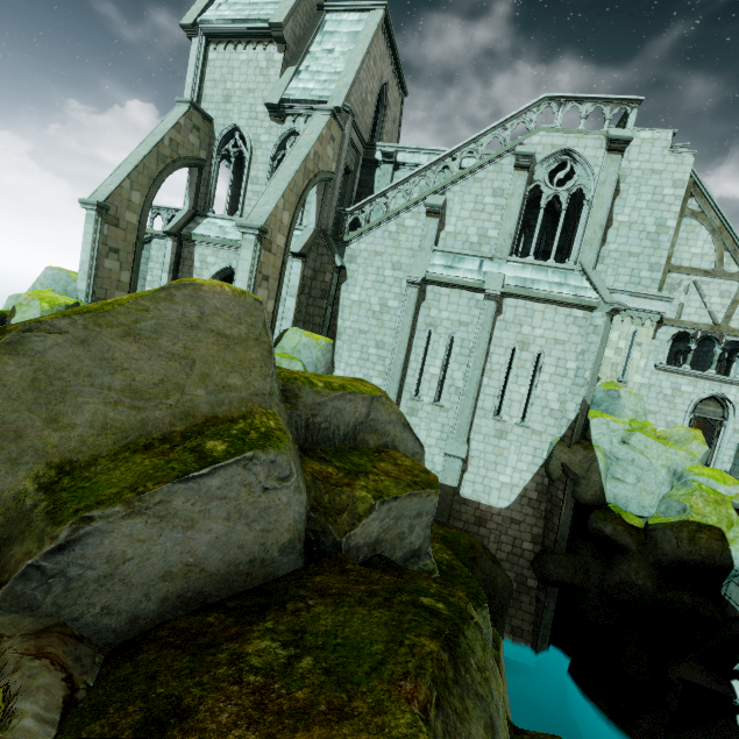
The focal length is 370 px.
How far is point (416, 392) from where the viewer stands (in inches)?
668

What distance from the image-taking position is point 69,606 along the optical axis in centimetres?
320

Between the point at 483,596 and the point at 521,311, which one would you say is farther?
the point at 521,311

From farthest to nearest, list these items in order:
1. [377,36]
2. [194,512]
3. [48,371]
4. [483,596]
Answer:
[377,36] → [483,596] → [48,371] → [194,512]

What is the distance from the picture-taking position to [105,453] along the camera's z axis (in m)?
4.15

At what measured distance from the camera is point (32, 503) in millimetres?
3564

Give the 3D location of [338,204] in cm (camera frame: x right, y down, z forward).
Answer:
(-151, -789, 1779)

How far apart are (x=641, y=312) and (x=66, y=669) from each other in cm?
2028

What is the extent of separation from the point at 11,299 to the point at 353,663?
59.6 ft

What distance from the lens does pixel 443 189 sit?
1621cm

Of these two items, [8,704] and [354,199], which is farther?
[354,199]

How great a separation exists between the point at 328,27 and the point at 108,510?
77.6 ft

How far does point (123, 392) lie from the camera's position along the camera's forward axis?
14.7 feet

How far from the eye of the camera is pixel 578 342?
1424 centimetres

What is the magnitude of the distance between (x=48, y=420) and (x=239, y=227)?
1005 cm

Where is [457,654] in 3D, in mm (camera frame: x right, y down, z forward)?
(765, 2473, 3226)

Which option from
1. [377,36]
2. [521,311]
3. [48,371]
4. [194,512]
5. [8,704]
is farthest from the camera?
[377,36]

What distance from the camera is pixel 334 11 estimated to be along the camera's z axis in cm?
1870

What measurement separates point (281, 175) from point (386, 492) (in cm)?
1250

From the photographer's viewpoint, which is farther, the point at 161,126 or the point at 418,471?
the point at 161,126

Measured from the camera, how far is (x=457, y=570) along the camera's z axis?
699 cm

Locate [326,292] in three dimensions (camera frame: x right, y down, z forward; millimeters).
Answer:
(-1987, -3528, 17127)

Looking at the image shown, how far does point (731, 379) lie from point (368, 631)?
20.7 m
